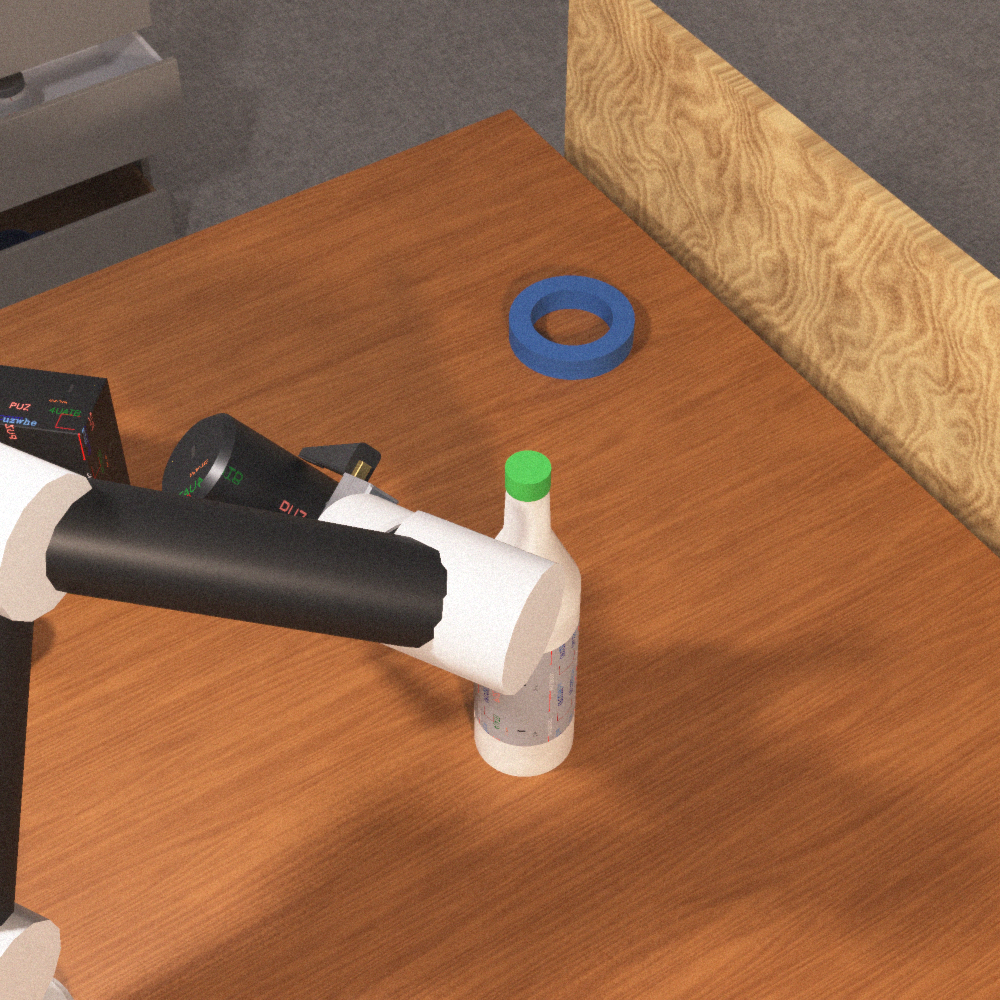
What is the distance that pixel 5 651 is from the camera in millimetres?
1006

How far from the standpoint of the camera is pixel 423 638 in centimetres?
107.5

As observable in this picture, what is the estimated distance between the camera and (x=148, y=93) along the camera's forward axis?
2707 millimetres

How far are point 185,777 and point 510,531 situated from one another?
350mm

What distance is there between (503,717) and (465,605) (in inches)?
11.83

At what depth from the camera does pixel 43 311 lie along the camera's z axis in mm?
1746

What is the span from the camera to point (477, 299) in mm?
1757

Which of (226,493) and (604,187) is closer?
(226,493)

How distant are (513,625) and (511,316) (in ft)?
2.278

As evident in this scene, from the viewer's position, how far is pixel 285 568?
1.029m

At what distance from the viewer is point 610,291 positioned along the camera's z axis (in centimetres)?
172.8

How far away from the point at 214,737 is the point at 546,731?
0.855 ft

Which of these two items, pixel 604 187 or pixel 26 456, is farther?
pixel 604 187

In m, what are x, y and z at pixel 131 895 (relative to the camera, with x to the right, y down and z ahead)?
(-0.264, 0.284, 1.330)

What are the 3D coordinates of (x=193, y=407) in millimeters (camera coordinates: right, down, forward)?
(-274, -83, 1661)

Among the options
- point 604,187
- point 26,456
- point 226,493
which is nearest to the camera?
point 26,456

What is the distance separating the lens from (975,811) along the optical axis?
4.518 feet

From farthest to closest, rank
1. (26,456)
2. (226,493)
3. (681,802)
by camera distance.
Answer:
(681,802)
(226,493)
(26,456)

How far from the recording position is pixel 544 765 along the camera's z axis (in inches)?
54.81

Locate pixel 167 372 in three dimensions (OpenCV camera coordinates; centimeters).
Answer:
(-30.3, -11.6, 169.1)

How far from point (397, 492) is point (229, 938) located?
1.433ft

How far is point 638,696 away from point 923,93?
230.3cm

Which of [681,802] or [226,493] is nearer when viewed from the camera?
[226,493]
